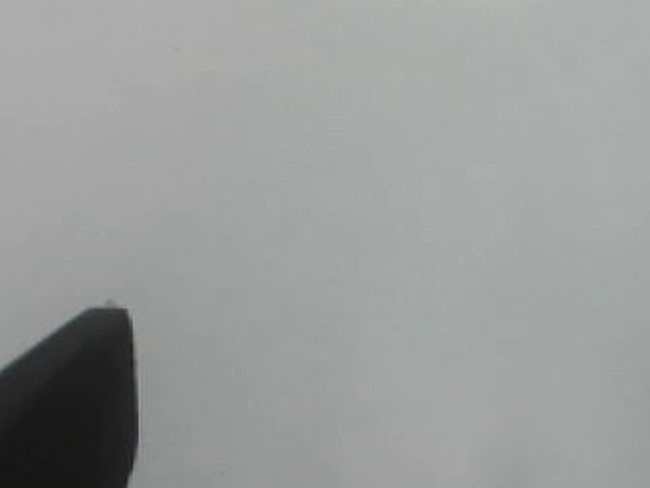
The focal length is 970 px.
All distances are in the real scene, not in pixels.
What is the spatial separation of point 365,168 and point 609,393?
0.409ft

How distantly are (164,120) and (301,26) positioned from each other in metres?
0.072

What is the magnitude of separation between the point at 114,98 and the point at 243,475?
0.536 feet

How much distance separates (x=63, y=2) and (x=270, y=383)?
19.9 centimetres

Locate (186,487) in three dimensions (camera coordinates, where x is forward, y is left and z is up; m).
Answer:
(0.333, 0.043, -0.077)

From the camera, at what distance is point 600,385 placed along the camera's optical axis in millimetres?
338

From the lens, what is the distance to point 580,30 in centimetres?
41.2

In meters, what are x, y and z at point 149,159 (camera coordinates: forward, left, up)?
(0.392, 0.068, 0.034)

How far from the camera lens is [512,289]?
1.169 ft

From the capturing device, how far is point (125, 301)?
36.4cm

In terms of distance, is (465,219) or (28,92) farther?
(28,92)

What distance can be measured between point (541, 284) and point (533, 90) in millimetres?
89

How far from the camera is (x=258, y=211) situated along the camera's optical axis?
0.378m

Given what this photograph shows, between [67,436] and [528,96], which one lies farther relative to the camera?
[528,96]

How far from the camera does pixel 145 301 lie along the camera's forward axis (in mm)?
363

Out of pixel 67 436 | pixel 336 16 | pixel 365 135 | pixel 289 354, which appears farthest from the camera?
pixel 336 16

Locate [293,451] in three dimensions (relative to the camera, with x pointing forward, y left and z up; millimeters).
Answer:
(335, 9, -67)

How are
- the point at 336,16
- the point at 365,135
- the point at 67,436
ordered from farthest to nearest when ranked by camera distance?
the point at 336,16 → the point at 365,135 → the point at 67,436

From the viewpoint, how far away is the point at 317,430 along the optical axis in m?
0.338

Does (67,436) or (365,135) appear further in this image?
(365,135)

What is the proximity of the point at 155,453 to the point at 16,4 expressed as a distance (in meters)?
0.210

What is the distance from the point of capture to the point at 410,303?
1.170 ft

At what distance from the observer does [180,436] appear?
1.116 feet
